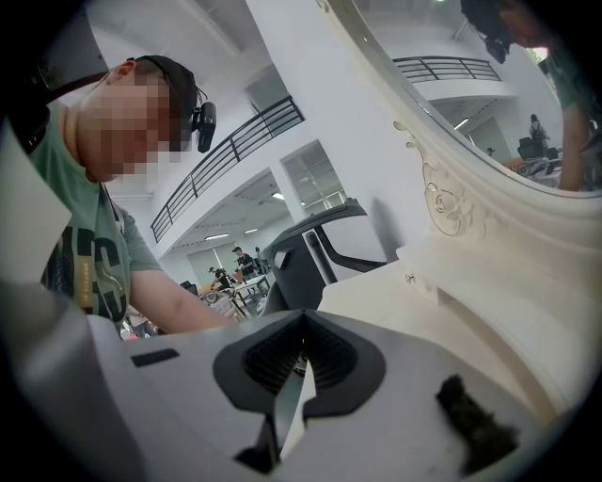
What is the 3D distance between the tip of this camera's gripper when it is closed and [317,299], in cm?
74.0

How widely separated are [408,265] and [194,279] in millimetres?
6218

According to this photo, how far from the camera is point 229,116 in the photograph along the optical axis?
2.79 meters

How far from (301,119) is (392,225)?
2.84 m

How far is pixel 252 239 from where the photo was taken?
214.44 inches

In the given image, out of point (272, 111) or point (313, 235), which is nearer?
point (313, 235)

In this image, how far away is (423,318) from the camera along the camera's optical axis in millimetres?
224

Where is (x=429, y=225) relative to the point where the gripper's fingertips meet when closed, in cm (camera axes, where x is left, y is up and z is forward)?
(-39.8, 9.4, 25.0)

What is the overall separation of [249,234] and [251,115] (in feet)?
13.30

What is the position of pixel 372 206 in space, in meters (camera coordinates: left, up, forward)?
(-0.550, 0.256, 1.061)

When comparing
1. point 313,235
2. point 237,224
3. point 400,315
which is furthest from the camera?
point 237,224

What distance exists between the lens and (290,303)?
2.773ft

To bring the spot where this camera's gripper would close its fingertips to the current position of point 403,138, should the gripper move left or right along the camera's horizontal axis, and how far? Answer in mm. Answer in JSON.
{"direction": "right", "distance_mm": 282}

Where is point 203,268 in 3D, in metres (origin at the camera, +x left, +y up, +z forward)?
(3.781, -1.145, 4.703)

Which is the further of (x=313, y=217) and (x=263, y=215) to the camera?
(x=263, y=215)

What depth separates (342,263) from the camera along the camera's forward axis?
712 mm

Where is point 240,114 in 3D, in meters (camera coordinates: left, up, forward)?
(1.590, 3.139, 2.740)

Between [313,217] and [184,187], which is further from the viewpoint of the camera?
[184,187]

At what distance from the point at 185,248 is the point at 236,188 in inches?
152.47

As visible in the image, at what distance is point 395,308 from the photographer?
299 mm

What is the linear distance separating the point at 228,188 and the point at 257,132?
1.42 m

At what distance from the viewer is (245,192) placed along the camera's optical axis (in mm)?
3643

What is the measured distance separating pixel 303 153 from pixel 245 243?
13.622 feet

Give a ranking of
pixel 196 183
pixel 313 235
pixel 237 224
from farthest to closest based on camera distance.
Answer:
pixel 237 224 > pixel 196 183 > pixel 313 235

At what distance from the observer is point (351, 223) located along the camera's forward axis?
707 millimetres

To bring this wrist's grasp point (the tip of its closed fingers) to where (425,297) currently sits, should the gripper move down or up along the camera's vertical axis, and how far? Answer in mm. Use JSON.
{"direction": "down", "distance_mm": 85}

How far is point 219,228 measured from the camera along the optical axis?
468.4cm
